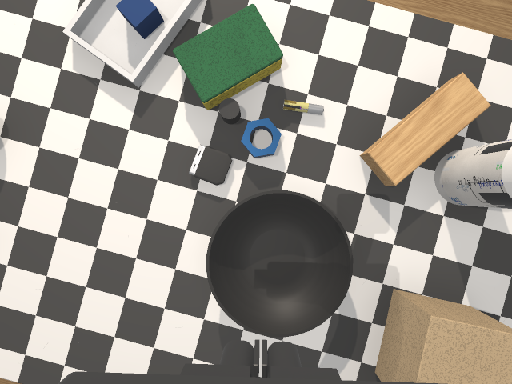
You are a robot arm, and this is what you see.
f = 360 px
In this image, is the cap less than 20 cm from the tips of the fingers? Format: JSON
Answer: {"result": false}
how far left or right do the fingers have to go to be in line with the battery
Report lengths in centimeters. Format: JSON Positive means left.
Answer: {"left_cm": -4.5}
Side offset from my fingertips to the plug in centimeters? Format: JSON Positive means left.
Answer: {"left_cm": 5.7}
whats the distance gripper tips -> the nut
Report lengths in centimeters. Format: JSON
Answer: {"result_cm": 27.2}
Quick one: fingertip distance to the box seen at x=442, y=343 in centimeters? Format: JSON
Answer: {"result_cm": 23.9}
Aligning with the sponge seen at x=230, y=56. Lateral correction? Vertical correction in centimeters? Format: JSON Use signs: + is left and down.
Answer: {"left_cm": 3.3, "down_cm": -21.3}
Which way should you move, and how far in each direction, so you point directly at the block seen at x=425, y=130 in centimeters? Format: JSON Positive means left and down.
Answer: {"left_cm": -17.0, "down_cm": -13.8}
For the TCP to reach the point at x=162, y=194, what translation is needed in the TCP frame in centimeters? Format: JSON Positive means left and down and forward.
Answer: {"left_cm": 11.4, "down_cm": -7.1, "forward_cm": 24.8}
